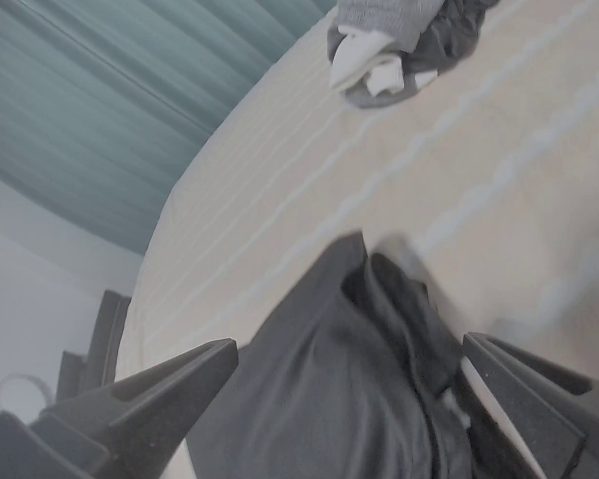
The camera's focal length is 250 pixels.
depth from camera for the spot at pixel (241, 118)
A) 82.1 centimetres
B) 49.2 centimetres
A
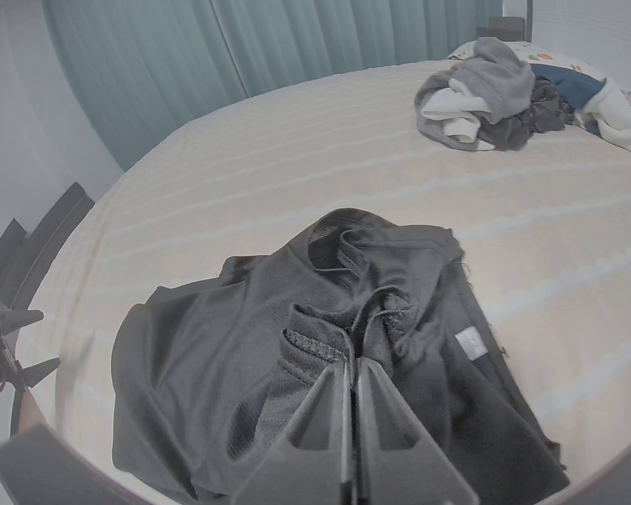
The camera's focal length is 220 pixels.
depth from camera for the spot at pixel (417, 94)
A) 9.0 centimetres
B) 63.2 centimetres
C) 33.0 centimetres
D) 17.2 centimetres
C
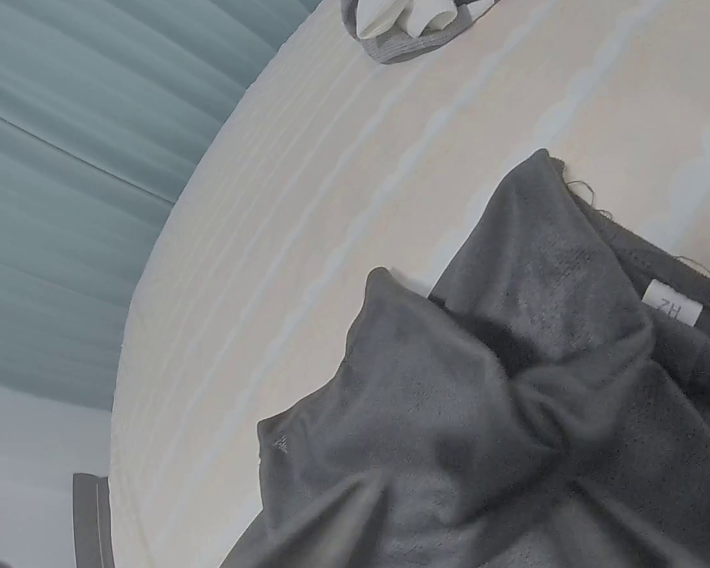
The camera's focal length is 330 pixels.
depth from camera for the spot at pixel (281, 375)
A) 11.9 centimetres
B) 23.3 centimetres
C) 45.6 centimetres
B
